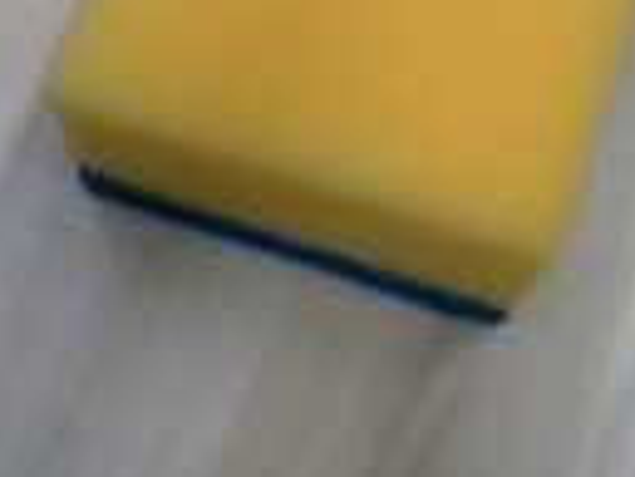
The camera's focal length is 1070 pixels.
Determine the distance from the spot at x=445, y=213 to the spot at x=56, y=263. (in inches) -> 2.5
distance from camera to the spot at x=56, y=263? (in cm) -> 16.5
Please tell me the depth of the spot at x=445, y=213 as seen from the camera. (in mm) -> 135
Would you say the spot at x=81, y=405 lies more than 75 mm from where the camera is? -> yep
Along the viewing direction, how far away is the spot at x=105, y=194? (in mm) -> 165
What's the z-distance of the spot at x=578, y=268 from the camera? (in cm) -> 16.9
